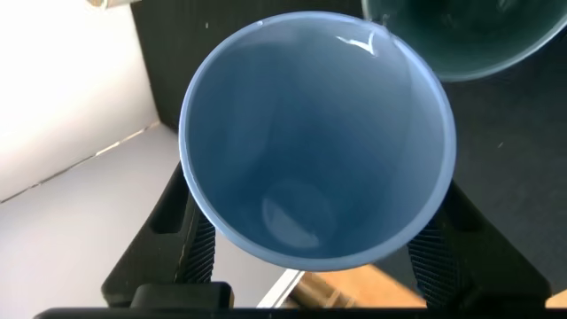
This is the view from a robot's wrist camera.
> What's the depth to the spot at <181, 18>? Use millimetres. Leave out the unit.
368
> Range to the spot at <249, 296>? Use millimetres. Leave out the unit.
375
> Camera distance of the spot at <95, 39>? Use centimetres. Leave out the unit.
42.7
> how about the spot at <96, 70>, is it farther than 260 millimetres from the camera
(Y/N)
Y
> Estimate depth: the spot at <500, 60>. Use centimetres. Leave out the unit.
11.8
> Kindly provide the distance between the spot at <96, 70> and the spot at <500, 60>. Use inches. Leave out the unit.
20.2
